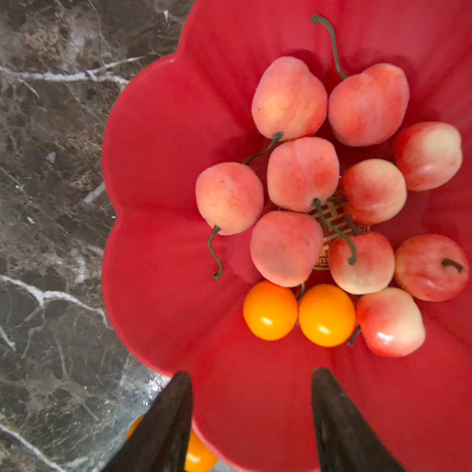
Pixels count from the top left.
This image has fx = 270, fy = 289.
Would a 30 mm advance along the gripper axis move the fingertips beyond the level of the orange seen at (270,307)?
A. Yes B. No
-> B.
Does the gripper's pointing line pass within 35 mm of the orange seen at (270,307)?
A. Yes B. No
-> A.
